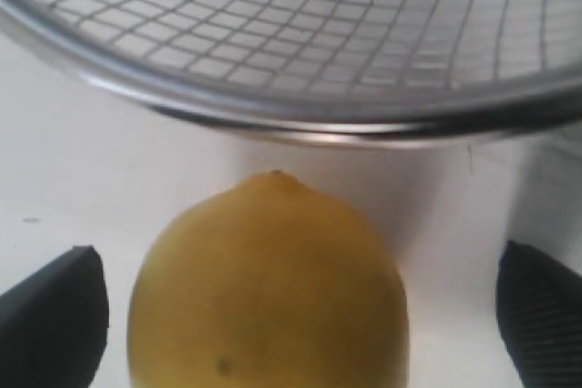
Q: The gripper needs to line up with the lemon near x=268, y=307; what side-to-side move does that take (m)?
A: left 0.006 metres
